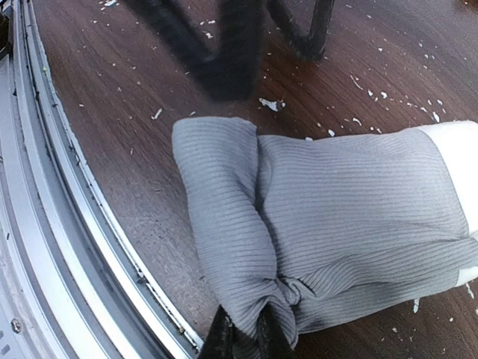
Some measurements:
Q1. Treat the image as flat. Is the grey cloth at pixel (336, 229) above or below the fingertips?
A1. The grey cloth at pixel (336, 229) appears above the fingertips in the image.

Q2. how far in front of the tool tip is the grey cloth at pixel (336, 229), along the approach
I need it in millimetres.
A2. The grey cloth at pixel (336, 229) is 20 millimetres ahead.

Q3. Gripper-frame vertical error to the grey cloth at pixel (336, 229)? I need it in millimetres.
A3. The TCP, moving up or down in gripper coordinates to center on the grey cloth at pixel (336, 229), needs to go 27 millimetres up.

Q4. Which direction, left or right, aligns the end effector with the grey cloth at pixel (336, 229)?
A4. The grey cloth at pixel (336, 229)? right.

